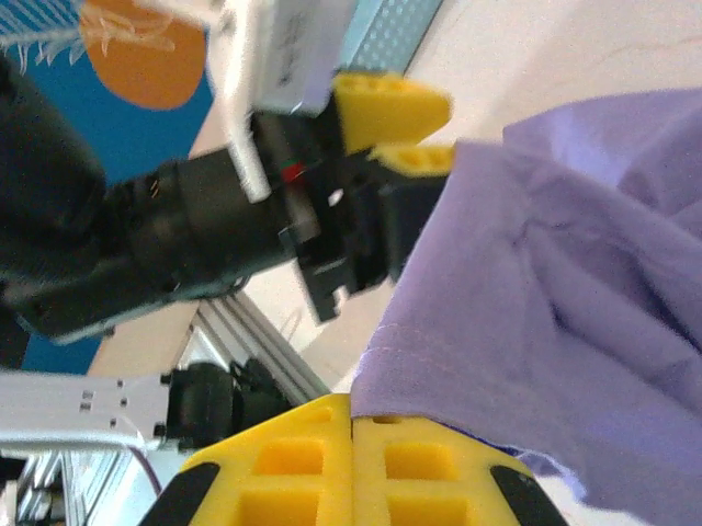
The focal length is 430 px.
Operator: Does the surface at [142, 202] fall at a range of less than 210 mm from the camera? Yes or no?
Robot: yes
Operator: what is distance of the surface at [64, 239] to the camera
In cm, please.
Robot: The camera is 14.2 cm from the surface at [64, 239].
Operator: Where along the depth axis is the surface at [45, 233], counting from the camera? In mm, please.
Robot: Somewhere near 134 mm.
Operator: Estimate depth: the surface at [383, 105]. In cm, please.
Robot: Roughly 20.0 cm.
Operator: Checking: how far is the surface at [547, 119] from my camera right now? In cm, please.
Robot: The depth is 33.1 cm.
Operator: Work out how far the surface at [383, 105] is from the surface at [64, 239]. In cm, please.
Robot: 14.1 cm
